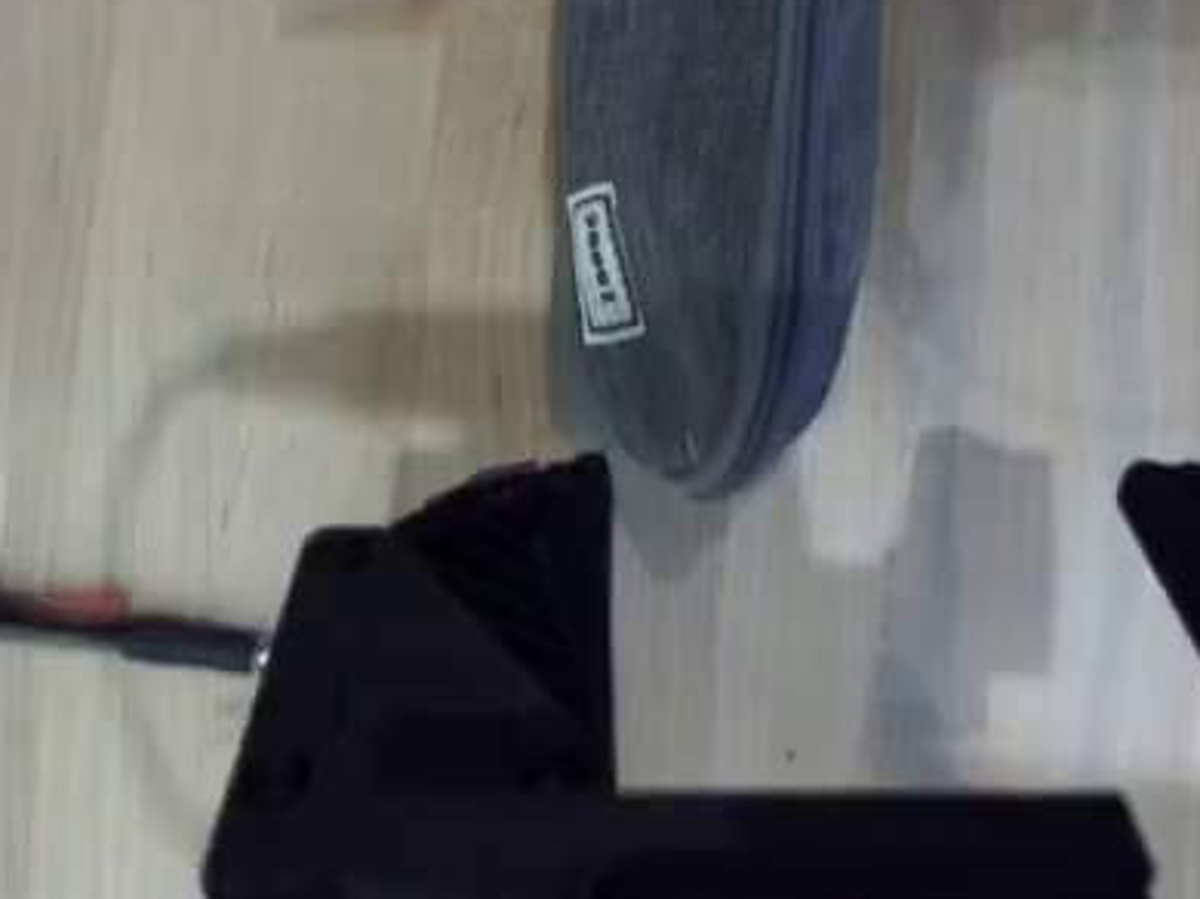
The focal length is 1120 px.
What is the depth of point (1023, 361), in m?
0.323
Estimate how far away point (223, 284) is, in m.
0.310
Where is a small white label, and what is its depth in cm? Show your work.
Position in the image: (613, 315)
Opposite edges: (585, 189), (616, 343)
Apparent size = sqrt((616 - 585)^2 + (343 - 189)^2) = 157 px
Actual size ≈ 3.8 cm
Distance from the camera = focal length * actual size / apparent size = 1120 * 3.8 / 157 = 27.1 cm
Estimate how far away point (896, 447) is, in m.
0.320
